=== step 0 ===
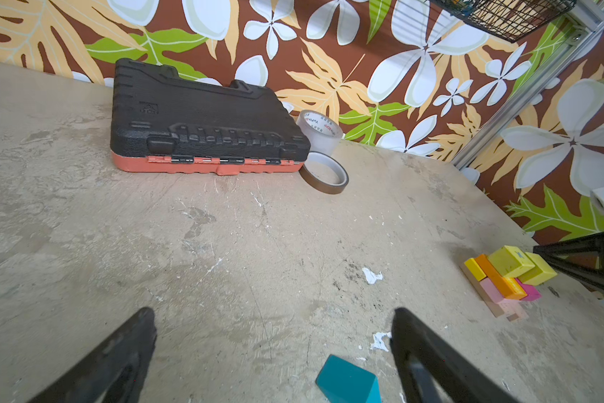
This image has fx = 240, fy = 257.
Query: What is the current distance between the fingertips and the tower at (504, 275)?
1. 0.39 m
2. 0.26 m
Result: 1
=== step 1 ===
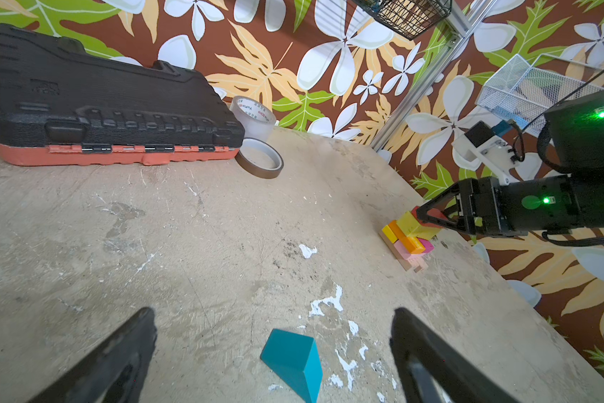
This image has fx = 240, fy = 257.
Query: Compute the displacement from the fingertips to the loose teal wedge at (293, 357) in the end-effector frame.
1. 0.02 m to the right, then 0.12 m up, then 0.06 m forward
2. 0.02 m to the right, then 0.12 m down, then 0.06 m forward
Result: 2
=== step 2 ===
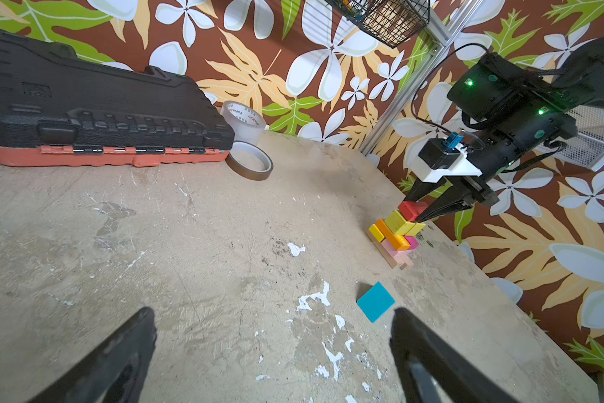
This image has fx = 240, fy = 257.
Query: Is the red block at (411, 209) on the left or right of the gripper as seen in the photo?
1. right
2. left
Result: 1
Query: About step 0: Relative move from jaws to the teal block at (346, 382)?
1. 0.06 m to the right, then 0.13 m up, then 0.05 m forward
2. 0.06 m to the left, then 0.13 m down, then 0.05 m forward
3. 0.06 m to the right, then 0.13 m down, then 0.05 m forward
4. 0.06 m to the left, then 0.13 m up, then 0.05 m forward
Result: 3
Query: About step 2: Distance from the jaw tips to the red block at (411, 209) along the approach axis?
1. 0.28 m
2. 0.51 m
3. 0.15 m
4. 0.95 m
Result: 1
